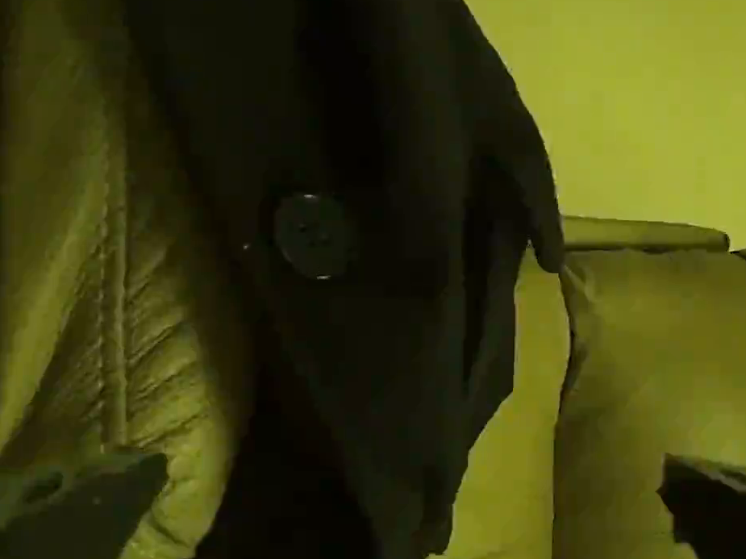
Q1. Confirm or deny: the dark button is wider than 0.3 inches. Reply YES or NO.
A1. YES

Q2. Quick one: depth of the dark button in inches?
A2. Approximately 6.9 inches

